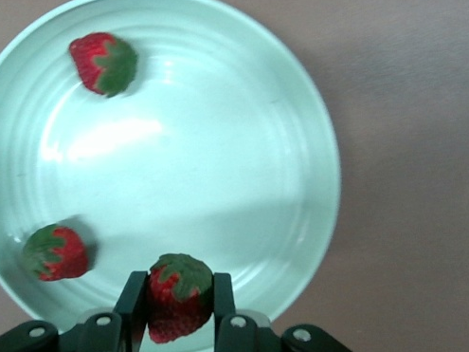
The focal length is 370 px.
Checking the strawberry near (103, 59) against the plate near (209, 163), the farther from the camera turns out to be the plate.
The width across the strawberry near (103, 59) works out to 3.0 centimetres.
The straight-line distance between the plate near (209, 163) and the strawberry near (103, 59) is 7.9 centimetres.
